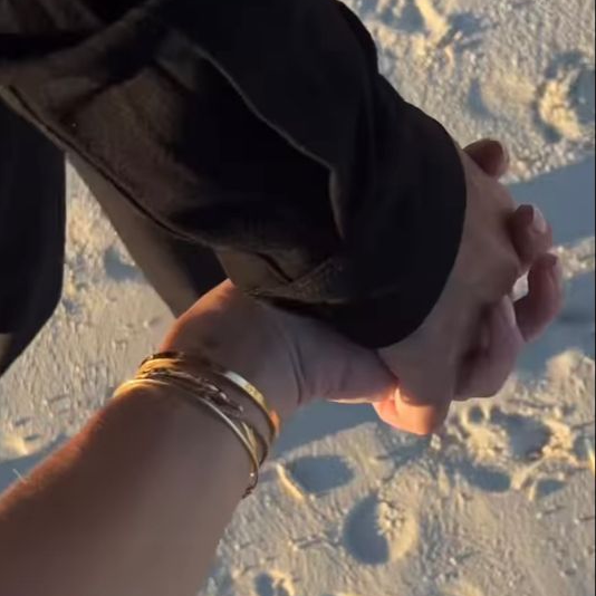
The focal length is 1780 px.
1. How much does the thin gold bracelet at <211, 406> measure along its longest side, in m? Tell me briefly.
About 0.060 meters.
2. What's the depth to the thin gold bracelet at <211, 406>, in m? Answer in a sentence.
Its depth is about 0.739 meters.
